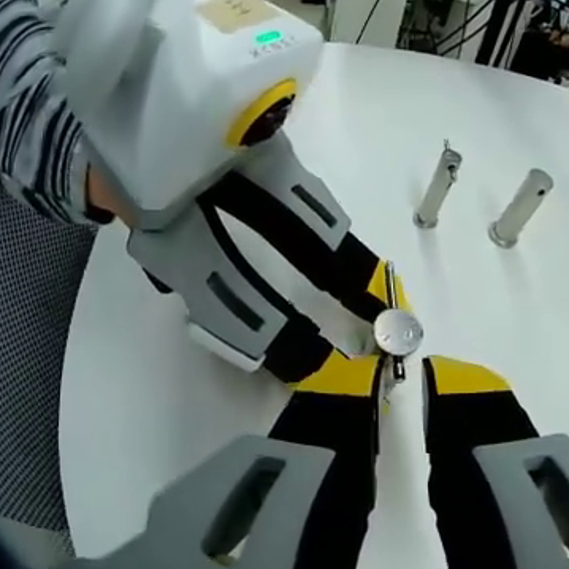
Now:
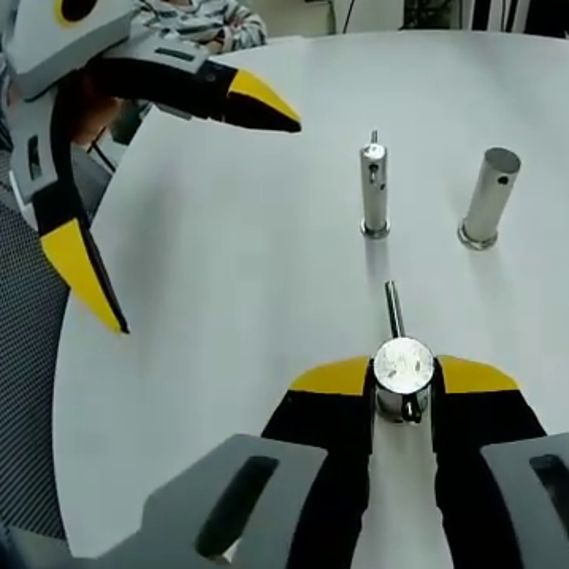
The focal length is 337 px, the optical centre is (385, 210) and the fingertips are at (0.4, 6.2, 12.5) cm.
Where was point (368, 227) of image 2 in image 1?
[421, 217]
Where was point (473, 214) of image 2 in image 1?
[505, 217]
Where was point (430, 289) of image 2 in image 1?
[470, 274]
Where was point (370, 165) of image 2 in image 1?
[449, 166]
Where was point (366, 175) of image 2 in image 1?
[443, 173]
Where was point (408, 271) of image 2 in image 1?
[452, 258]
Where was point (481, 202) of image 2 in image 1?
[515, 208]
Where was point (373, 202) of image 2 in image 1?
[436, 196]
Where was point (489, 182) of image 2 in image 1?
[528, 193]
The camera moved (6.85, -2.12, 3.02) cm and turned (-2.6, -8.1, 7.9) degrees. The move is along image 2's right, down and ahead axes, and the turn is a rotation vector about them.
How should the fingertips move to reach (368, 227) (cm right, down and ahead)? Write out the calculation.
In image 1: (421, 217)
Lens distortion: small
With the camera's turn undone = (421, 217) rotated by (2.6, 8.1, -7.9) degrees = (470, 193)
Disparity in x = 470 - 368 = 102 px
Pixels from centre = 470 - 385 = 85 px
Depth = (focal length * move right - pixels from centre * move ahead) / disparity = (337 * 6.85 - 85 * 3.02) / 102 = (2308.45 - 256.7) / 102 = 2051.75 / 102 = 20.1 cm
Right of the camera = (x - centre x) * depth / focal length = (368 - 385) * 20.1 / 337 = -1.0 cm
Down from the camera = (y - centre y) * depth / focal length = (227 - 210) * 20.1 / 337 = 1.0 cm
Offset = (right, down, depth) - fingertips = (-1.0, 1.0, 20.1) - (0.4, 6.2, 12.5) = (-1.4, -5.2, 7.6) cm
Between the fingers? no
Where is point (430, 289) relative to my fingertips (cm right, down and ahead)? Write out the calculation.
In image 1: (470, 274)
Lens distortion: small
With the camera's turn undone = (470, 274) rotated by (2.6, 8.1, -7.9) degrees = (529, 245)
Disparity in x = 529 - 430 = 99 px
Pixels from centre = 529 - 385 = 144 px
Depth = (focal length * move right - pixels from centre * move ahead) / disparity = (337 * 6.85 - 144 * 3.02) / 99 = (2308.45 - 434.88) / 99 = 1873.57 / 99 = 18.9 cm
Right of the camera: about 2.6 cm
Down from the camera: about 4.6 cm
Offset = (right, down, depth) - fingertips = (2.6, 4.6, 18.9) - (0.4, 6.2, 12.5) = (2.2, -1.6, 6.4) cm
Between the fingers? no
